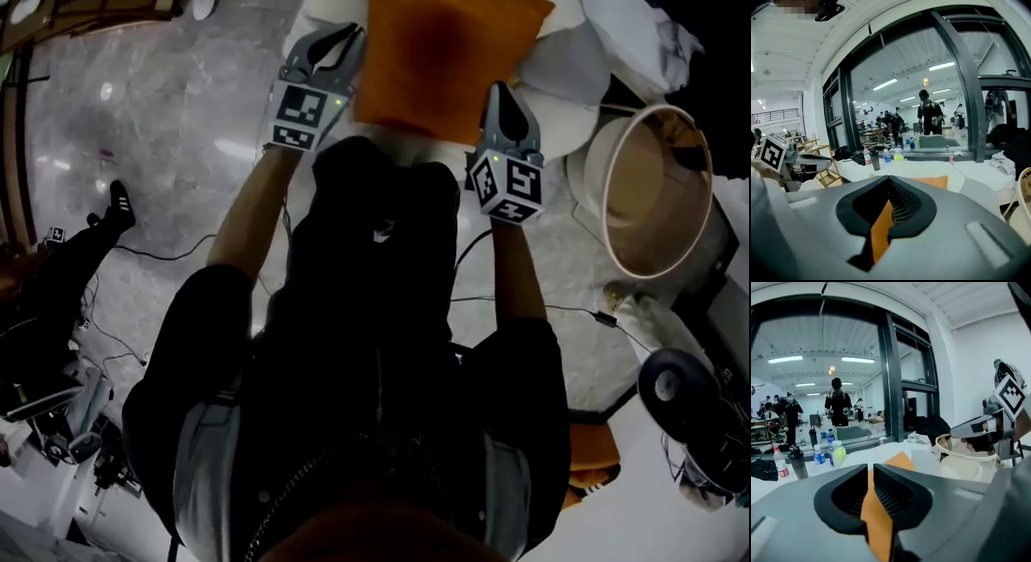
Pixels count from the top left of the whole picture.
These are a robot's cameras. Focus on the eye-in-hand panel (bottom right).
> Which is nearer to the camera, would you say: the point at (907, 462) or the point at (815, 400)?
the point at (907, 462)
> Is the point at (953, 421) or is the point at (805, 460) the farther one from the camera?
the point at (953, 421)
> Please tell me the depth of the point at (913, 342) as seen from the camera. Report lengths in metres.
1.19 meters
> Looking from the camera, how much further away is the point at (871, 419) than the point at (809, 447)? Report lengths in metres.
4.05 meters
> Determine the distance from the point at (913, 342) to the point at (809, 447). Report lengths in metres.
2.00 meters
